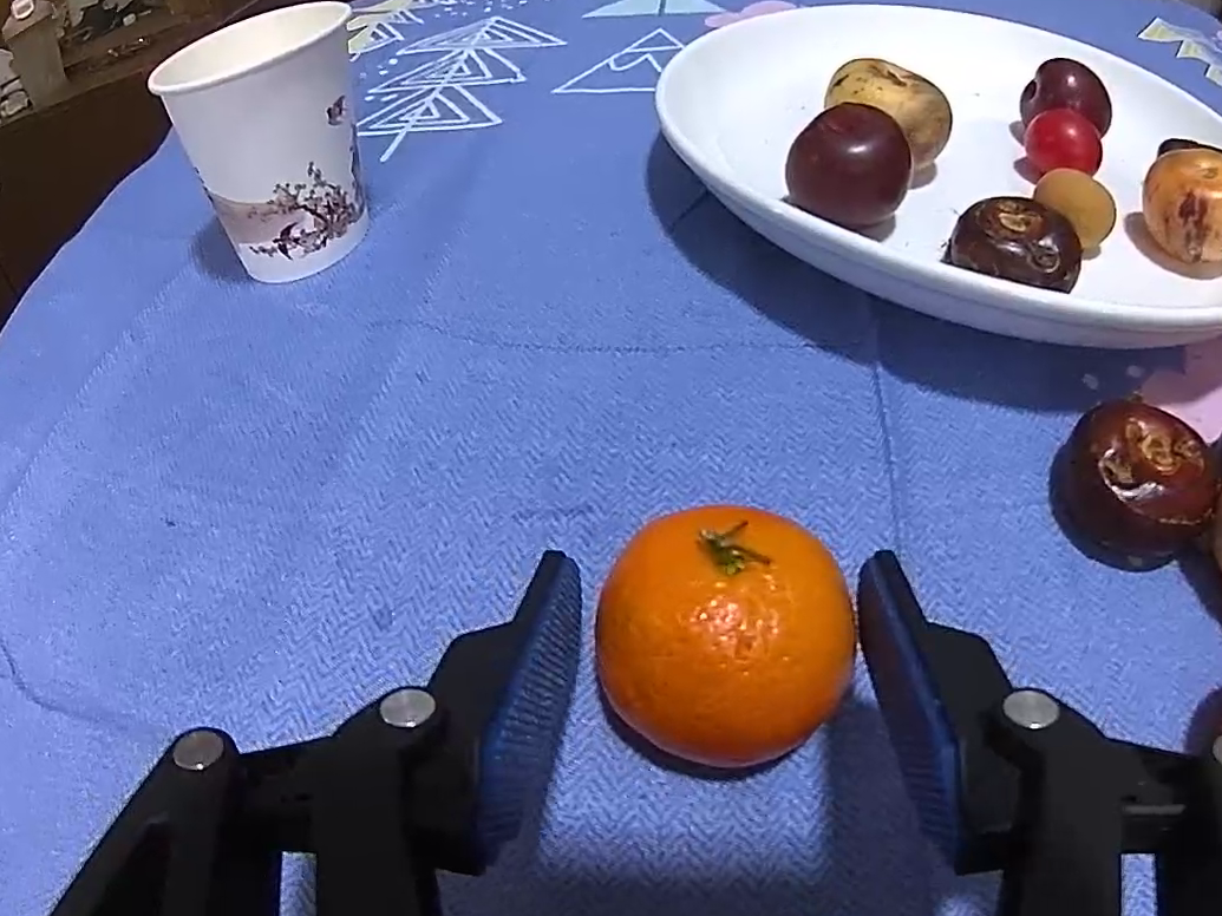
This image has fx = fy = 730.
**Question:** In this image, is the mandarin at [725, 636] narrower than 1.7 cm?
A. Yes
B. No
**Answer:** B

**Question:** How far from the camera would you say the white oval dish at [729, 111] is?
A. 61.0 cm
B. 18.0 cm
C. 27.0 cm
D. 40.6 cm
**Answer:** C

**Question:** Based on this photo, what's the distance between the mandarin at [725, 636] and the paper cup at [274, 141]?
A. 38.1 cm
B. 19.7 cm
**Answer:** B

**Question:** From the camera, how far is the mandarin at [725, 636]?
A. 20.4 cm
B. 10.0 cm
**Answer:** B

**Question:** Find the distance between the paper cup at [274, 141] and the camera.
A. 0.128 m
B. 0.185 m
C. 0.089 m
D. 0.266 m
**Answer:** B

